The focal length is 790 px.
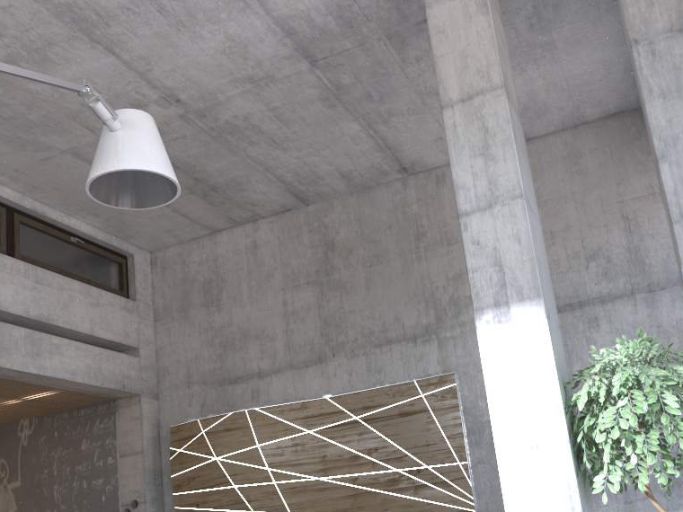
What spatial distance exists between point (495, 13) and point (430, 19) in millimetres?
433

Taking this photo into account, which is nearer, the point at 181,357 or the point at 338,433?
the point at 338,433

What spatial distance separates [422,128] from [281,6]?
90.5 inches

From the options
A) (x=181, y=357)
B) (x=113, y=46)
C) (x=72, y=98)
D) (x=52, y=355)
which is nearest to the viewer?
(x=113, y=46)

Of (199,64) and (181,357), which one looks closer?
(199,64)

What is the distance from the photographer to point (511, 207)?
4605mm

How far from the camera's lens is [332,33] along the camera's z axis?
6.43 meters

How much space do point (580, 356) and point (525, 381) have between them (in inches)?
137

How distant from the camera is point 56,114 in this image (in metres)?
7.09

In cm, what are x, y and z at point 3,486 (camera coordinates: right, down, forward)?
(-416, 283, 962)

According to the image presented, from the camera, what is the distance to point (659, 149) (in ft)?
14.2

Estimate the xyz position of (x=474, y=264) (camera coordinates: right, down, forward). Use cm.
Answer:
(78, 5, 460)

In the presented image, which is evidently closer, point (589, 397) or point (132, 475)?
point (589, 397)

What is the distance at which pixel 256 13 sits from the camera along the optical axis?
6.13 m

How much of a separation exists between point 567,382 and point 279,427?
15.2ft

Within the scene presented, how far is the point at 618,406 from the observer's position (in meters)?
3.96

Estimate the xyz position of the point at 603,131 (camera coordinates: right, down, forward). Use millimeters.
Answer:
(2658, -1252, 8068)

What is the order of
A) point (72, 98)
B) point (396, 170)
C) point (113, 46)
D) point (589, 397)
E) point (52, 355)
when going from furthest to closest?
1. point (396, 170)
2. point (52, 355)
3. point (72, 98)
4. point (113, 46)
5. point (589, 397)

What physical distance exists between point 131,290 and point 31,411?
1.86 m

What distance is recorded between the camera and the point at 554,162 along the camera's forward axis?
819cm

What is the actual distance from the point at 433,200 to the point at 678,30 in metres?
4.30

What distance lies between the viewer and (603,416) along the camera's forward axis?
391 cm

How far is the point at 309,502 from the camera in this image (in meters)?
8.10
